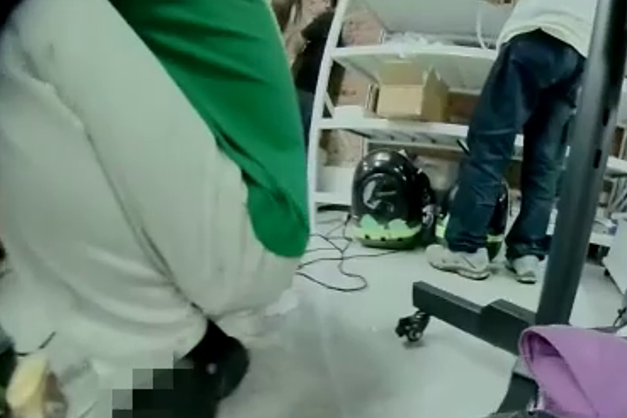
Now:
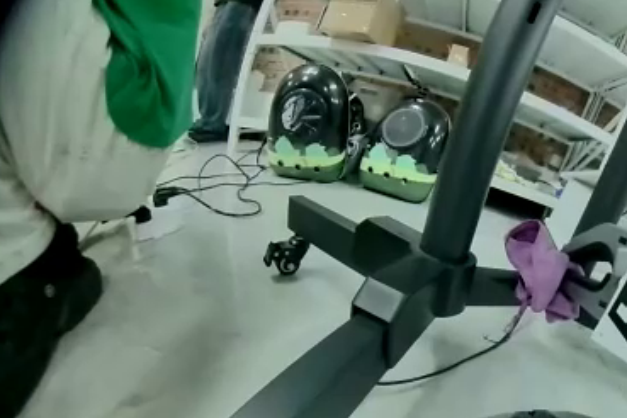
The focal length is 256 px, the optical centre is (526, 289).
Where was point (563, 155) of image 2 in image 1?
[609, 191]
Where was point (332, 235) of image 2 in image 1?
[457, 314]
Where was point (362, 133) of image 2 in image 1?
[433, 203]
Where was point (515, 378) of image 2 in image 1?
hidden
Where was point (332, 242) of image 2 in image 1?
[457, 319]
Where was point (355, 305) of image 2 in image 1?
[516, 375]
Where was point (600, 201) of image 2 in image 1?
out of view
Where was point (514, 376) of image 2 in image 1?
hidden
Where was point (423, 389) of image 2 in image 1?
out of view
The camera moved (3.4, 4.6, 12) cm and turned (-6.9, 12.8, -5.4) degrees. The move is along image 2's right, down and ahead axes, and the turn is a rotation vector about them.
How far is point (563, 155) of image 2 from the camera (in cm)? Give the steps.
Match in image 1: (609, 191)
Lens distortion: too large to triangulate
Estimated depth ~ 173.3 cm
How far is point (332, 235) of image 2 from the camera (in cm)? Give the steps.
Match in image 1: (457, 314)
Lens distortion: too large to triangulate
Estimated depth ~ 27.8 cm
